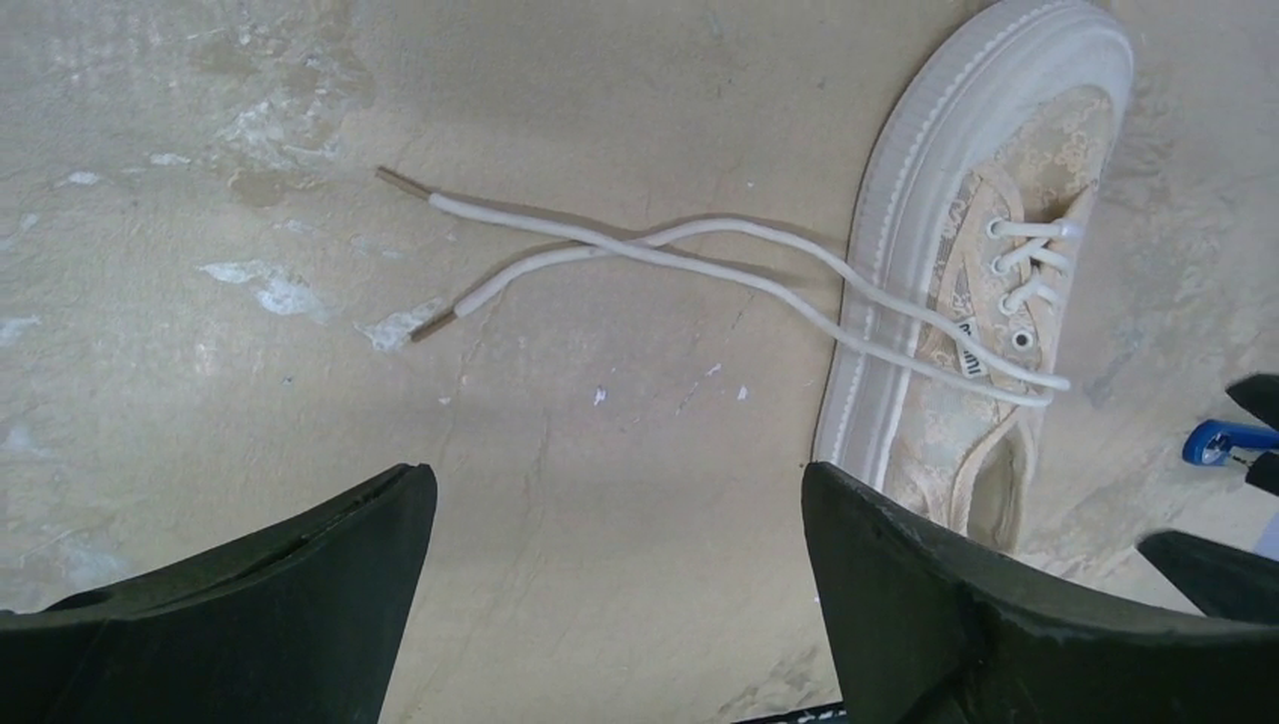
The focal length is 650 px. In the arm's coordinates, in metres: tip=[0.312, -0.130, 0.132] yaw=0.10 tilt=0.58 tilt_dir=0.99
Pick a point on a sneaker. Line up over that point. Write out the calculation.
Sneaker: at (997, 139)
Going straight down, the gripper lands at: (509, 323)
Gap right in the image ~ 0.179 m
Gap up in the image ~ 0.068 m
Image right, in the arm's axes = (cos(yaw), sin(yaw)) = (cos(0.10), sin(0.10)) = (0.995, 0.100)
Image up, in the arm's axes = (-sin(yaw), cos(yaw)) = (-0.100, 0.995)
Move = gap right * image right + gap up * image up = 0.179 * (0.995, 0.100) + 0.068 * (-0.100, 0.995) = (0.171, 0.086) m
Goal = tip + move = (0.312, -0.130) + (0.171, 0.086) = (0.483, -0.044) m
Length of the move = sqrt(0.171**2 + 0.086**2) = 0.191 m
Lined up before the move (within 0.02 m)? 0.191 >= 0.02, so no
